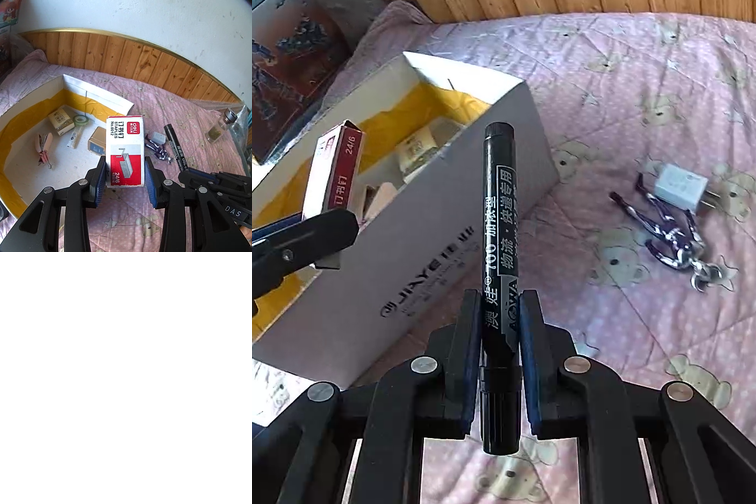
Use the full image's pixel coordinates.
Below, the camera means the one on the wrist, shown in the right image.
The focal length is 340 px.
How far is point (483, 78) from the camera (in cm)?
28.5
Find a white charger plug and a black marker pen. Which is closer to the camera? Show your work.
White charger plug: pixel (683, 187), depth ≈ 25.4 cm
Black marker pen: pixel (499, 258), depth ≈ 12.4 cm
Depths: 12.4 < 25.4
Answer: black marker pen
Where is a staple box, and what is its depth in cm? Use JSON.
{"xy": [333, 175], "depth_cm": 14.4}
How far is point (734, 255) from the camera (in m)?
0.221
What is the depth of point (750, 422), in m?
0.147
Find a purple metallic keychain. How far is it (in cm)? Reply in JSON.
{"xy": [675, 241], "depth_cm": 23.7}
